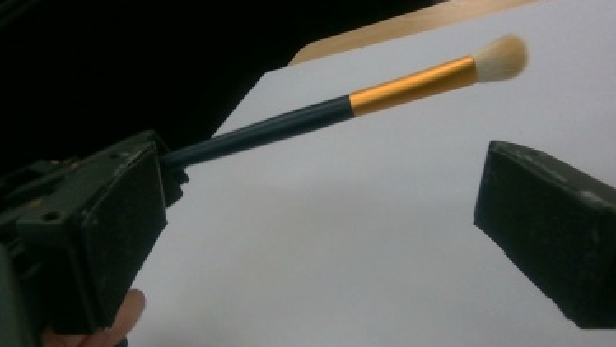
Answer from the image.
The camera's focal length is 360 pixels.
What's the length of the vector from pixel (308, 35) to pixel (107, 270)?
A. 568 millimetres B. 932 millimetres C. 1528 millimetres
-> C
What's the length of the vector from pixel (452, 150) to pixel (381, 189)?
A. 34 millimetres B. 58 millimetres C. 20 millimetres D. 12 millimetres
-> B
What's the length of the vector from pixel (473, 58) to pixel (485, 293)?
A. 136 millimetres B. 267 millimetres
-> A
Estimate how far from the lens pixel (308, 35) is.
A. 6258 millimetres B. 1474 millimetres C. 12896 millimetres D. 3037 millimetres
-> B
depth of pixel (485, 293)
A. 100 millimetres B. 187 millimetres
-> B
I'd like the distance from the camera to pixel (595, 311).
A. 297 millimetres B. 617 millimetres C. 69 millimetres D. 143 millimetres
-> C
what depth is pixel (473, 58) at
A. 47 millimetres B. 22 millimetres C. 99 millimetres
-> C
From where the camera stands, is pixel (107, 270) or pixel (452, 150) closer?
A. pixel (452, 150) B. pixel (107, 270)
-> B
